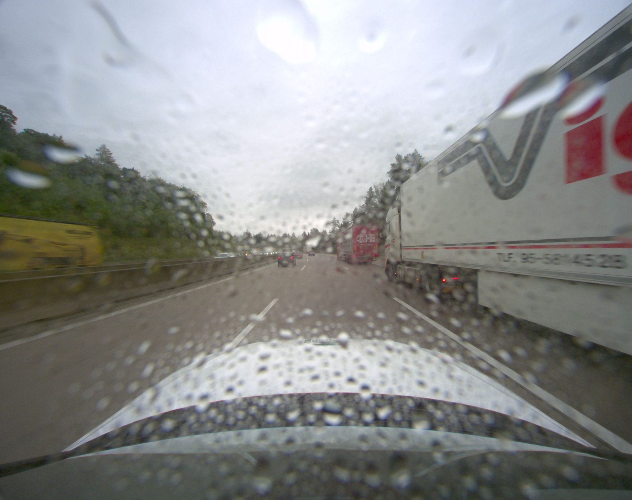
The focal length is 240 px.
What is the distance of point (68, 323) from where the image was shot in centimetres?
540

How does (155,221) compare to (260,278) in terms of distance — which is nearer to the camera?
(260,278)

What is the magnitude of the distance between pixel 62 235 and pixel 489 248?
24.6 m

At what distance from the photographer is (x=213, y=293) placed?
8961mm

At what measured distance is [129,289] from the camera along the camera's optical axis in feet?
26.7

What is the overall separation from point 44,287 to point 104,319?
1683 millimetres

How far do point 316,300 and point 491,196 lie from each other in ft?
16.7

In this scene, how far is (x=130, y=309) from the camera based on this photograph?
657 cm

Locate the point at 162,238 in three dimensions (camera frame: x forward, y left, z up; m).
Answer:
(54.61, 36.47, 2.33)

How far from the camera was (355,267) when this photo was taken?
2248cm

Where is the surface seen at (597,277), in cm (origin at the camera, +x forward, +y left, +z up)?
(276, -324, -33)

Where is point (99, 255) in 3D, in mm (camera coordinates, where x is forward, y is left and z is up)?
(19395, 18096, -520)

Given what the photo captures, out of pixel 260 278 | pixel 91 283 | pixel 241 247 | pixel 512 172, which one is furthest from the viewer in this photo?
pixel 241 247

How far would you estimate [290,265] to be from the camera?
72.0 ft

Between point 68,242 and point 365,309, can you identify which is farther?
point 68,242

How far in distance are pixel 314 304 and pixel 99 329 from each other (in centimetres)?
477

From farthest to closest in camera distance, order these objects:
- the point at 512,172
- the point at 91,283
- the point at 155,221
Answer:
1. the point at 155,221
2. the point at 91,283
3. the point at 512,172

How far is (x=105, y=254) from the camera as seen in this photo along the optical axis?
2004cm

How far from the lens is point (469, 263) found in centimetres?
533

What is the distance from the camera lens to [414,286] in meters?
6.30

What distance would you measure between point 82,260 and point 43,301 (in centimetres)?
1685

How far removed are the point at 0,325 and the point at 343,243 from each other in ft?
65.5

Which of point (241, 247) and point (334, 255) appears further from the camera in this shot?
point (241, 247)
